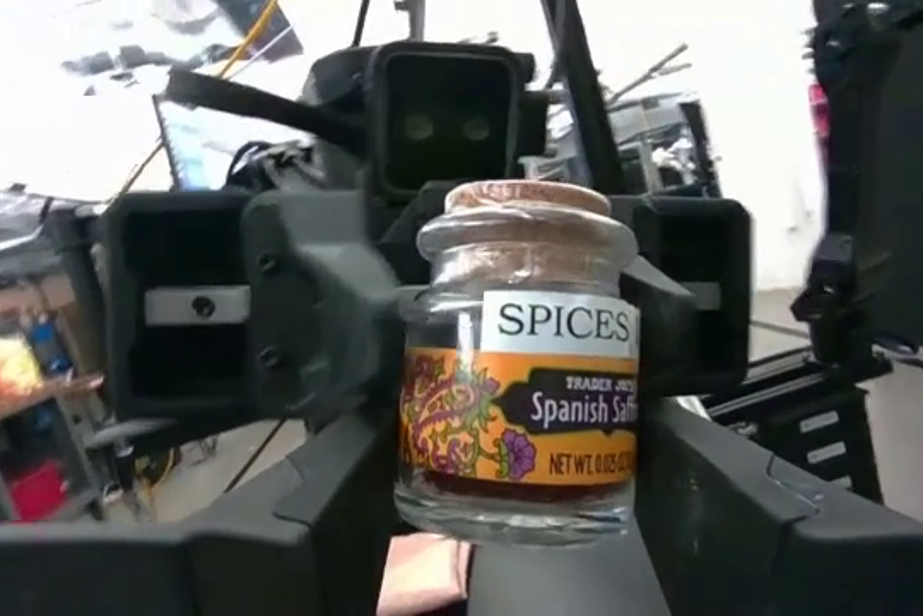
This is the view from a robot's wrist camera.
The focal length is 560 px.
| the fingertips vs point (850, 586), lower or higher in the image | Higher |
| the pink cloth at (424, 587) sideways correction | Left: 4.4 centimetres |
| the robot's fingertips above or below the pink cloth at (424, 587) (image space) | Above |
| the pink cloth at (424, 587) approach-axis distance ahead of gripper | 27.8 centimetres |
